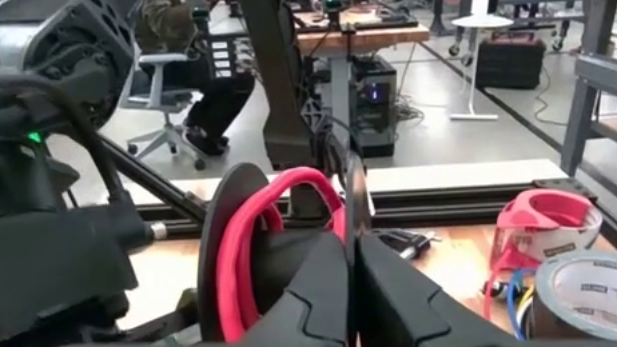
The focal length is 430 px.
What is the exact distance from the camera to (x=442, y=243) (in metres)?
0.545

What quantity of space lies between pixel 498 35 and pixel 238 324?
4.396 meters

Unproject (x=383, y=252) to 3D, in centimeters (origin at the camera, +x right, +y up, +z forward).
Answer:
(1.6, -1.7, 9.1)

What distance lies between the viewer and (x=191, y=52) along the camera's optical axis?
2491 mm

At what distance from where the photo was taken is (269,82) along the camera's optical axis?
0.475 meters

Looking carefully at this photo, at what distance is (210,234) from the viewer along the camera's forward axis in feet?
0.365

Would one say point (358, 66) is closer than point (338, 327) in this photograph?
No

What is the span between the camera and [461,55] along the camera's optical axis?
482.0cm

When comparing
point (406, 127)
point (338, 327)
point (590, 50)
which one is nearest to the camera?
point (338, 327)

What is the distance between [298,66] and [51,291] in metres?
0.366

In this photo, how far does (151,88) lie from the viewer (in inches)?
103.85

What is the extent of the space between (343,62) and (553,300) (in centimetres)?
185.1

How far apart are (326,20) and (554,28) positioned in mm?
3917

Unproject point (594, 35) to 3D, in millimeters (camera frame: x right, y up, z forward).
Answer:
(1112, 536, 1691)

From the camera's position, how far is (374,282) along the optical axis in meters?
0.079

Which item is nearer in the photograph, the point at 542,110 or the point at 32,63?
the point at 32,63

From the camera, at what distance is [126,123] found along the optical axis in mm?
3484

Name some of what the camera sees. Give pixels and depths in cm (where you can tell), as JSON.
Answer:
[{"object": "red tape dispenser", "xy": [545, 219], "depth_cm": 47.6}, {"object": "coiled cords", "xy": [277, 187]}, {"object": "grey tape roll", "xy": [612, 296], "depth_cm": 35.9}]
